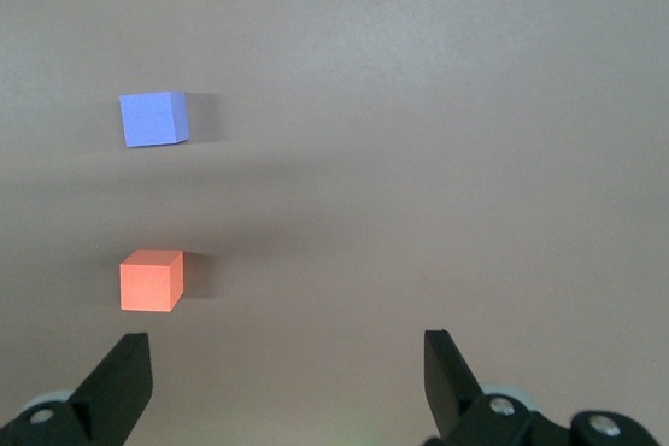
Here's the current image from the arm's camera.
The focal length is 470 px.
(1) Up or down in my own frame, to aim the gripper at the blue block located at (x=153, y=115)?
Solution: You'd move up.
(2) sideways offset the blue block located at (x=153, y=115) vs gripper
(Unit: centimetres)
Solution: That's 17.5 cm to the left.
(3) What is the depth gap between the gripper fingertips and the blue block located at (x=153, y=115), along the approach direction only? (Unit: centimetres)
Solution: 38.4 cm in the pointing direction.
